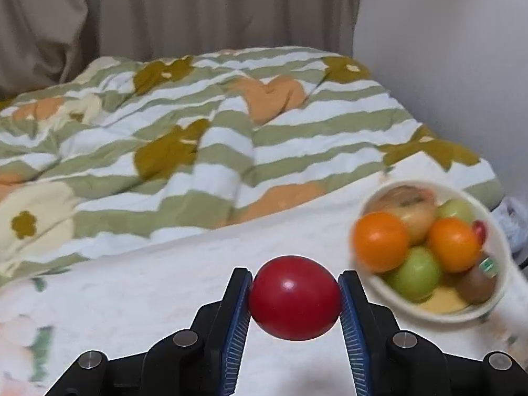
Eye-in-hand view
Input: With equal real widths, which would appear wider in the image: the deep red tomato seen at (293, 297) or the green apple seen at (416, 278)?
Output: the deep red tomato
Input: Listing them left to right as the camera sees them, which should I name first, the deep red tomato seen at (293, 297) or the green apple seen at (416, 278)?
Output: the deep red tomato
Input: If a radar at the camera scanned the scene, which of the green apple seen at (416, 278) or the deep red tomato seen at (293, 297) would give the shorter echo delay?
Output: the deep red tomato
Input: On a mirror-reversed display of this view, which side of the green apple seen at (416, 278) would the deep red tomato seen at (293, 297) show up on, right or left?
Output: right
